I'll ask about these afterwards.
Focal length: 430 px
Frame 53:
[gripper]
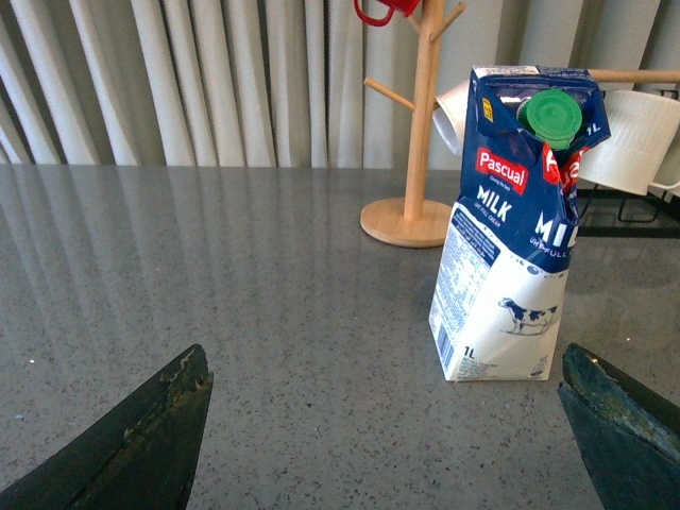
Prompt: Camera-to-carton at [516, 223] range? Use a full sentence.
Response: In this image, the depth of the carton at [516, 223] is roughly 240mm.

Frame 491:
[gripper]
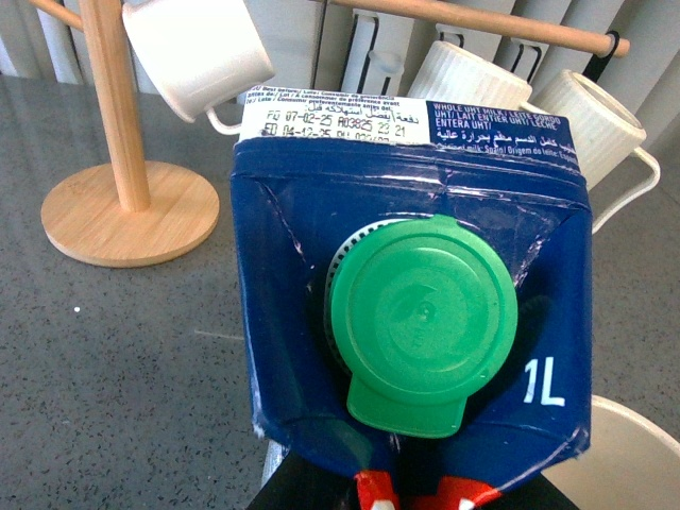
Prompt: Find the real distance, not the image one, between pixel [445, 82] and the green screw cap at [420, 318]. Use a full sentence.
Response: Taking depth into account, pixel [445, 82] and the green screw cap at [420, 318] are 246mm apart.

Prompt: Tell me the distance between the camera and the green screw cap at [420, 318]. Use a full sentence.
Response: From the lens, the green screw cap at [420, 318] is about 67mm away.

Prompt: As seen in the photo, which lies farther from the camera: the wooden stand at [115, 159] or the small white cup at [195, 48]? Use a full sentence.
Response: Looking at the wooden stand at [115, 159] and the small white cup at [195, 48], the one further back is the wooden stand.

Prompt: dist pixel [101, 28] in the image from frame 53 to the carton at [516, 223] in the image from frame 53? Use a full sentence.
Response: The direct distance between pixel [101, 28] in the image from frame 53 and the carton at [516, 223] in the image from frame 53 works out to 666mm.

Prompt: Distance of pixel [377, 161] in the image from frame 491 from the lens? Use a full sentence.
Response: The camera's distance to pixel [377, 161] in the image from frame 491 comes out to 77mm.

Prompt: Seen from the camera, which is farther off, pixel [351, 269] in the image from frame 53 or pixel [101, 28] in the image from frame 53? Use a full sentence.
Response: Of pixel [351, 269] in the image from frame 53 and pixel [101, 28] in the image from frame 53, the one with the larger depth is pixel [101, 28] in the image from frame 53.

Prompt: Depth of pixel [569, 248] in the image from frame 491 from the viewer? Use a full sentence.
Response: From where the picture was taken, pixel [569, 248] in the image from frame 491 is about 73mm away.

